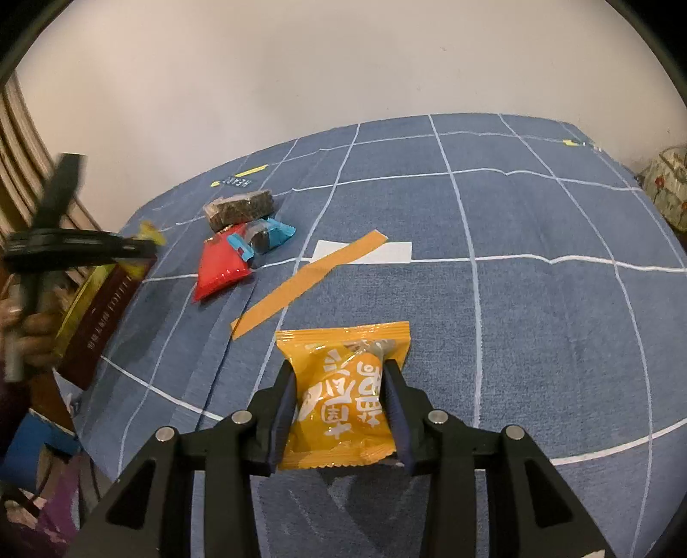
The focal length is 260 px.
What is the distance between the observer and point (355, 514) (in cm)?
9.2

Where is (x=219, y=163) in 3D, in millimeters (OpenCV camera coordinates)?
(-287, -323, 532)

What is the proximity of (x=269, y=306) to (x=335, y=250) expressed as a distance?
0.066 meters

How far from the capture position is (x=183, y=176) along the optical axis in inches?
22.66

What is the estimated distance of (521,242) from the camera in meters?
0.154

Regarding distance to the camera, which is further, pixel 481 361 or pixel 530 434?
pixel 481 361

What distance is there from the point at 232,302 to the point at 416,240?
152 millimetres

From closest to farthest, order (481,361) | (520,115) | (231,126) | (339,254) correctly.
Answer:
(481,361) < (339,254) < (520,115) < (231,126)

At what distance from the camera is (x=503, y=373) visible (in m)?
0.111

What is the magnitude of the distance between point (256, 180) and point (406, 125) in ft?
0.838

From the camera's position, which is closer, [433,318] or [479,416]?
[479,416]

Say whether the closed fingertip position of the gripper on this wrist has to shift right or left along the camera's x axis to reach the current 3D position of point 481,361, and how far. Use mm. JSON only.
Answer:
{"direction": "right", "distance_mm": 73}

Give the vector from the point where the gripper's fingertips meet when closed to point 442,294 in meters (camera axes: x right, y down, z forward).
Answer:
(0.062, -0.038, 0.022)

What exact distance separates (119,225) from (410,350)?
1231 millimetres

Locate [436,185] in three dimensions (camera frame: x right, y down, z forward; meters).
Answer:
(0.093, -0.106, 0.223)

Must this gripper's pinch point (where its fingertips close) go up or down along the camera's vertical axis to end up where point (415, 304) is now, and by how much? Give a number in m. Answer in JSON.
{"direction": "up", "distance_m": 0.032}

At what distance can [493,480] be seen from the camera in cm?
5.4

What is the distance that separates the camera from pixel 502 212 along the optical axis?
0.177m

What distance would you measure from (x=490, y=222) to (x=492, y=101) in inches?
13.33

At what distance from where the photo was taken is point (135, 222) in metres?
0.567

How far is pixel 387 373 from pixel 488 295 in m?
0.086

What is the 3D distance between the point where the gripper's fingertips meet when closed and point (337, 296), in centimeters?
5.9

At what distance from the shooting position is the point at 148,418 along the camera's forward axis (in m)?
0.157

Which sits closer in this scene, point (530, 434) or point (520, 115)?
point (530, 434)

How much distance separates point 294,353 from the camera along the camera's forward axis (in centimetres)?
10.6

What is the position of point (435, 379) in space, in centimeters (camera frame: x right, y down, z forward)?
(4.9, 4.1, 12.3)

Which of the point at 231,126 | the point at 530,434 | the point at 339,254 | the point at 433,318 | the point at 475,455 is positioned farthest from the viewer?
the point at 231,126
